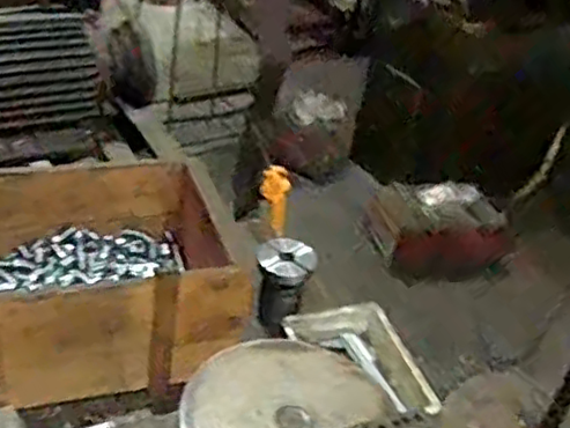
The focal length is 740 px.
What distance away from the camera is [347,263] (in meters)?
2.54

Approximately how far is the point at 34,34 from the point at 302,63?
191.8 cm

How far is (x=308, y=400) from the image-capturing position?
64.3cm

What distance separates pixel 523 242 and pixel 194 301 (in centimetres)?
177.9

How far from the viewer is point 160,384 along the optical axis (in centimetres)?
79.2

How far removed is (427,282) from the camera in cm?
244.5

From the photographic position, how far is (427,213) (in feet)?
7.81

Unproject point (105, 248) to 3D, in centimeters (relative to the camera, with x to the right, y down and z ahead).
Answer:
(-22.1, 4.2, 90.7)

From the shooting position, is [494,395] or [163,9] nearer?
[494,395]

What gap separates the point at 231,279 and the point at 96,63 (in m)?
0.46

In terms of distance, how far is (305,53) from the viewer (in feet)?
9.53

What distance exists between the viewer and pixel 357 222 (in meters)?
2.48

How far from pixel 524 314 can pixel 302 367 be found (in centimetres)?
179.9

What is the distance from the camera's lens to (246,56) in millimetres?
2931

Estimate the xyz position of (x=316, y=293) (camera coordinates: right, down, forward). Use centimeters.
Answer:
(10.9, 27.8, 260.9)

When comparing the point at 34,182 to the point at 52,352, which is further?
the point at 34,182

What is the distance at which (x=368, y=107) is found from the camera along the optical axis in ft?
9.68

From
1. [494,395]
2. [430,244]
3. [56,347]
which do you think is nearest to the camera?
[56,347]

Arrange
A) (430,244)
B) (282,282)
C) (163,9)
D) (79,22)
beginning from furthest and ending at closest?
(163,9) → (430,244) → (79,22) → (282,282)

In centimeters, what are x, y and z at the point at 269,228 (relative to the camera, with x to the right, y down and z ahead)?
(-2.3, 2.2, 111.6)

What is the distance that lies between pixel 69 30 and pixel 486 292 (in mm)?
1735

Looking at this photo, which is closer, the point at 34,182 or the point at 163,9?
the point at 34,182

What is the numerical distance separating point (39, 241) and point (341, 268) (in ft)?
5.74
